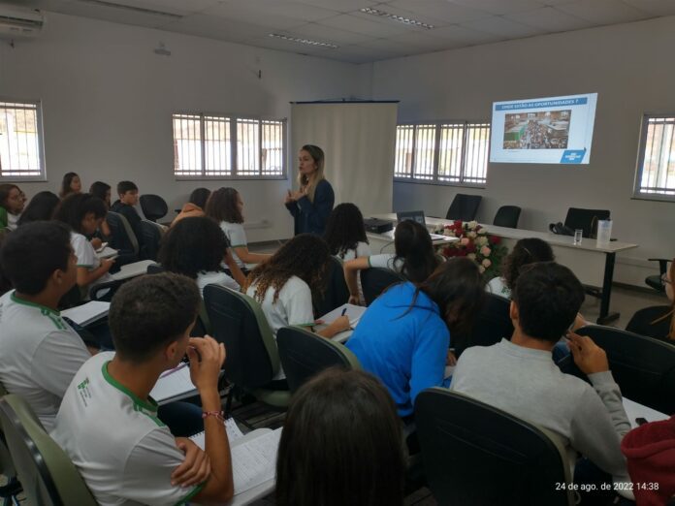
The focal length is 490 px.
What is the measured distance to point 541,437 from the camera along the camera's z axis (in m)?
1.10

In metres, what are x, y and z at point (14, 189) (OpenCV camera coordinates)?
(-2.90, -0.57, 4.39)

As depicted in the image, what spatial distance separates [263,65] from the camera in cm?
775

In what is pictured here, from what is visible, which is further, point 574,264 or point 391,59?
point 391,59

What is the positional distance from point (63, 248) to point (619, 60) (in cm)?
640

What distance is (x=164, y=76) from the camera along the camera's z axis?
6.80 m

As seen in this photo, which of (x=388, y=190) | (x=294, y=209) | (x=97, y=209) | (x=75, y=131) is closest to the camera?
(x=97, y=209)

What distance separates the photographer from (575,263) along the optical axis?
4742 millimetres

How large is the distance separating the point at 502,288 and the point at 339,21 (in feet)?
15.1

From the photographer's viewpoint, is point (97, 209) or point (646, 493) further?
point (97, 209)

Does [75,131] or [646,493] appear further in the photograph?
[75,131]

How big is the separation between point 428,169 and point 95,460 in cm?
772

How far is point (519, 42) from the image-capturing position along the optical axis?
6742 mm

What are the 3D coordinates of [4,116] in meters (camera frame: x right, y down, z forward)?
(-4.01, -1.64, 5.90)

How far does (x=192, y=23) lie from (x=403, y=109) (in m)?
3.69

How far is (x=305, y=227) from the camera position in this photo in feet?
14.6

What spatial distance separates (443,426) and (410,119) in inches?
298

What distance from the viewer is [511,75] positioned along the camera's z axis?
22.5 feet

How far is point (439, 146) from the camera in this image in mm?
7926

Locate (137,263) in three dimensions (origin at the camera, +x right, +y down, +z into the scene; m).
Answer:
(-1.61, 0.08, 3.95)

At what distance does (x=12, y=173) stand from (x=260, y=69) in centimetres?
378

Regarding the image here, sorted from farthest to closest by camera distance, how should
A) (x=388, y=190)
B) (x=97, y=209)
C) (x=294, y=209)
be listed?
(x=388, y=190) > (x=294, y=209) > (x=97, y=209)

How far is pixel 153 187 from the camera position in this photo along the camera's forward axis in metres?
6.95
